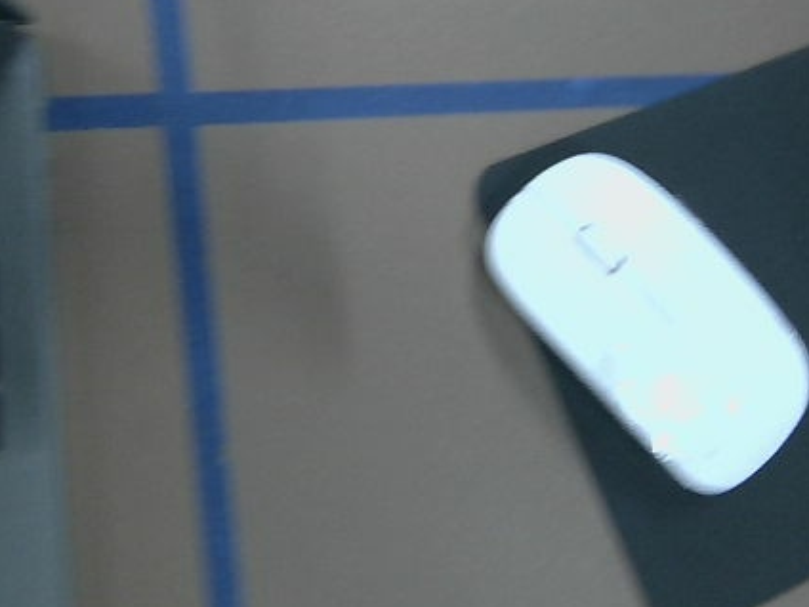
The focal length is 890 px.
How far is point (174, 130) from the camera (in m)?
0.261
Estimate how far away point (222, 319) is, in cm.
26.1
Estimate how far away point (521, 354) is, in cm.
27.7
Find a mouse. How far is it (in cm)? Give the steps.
Pixel: (600, 258)
Edge pixels: (528, 181), (779, 448)
Span in the image = sqrt((779 - 528)**2 + (448 - 181)**2) = 366 px
Actual span ~ 11.8 cm
Depth = focal length * actual span / span in the image = 890 * 11.8 / 366 = 28.7 cm
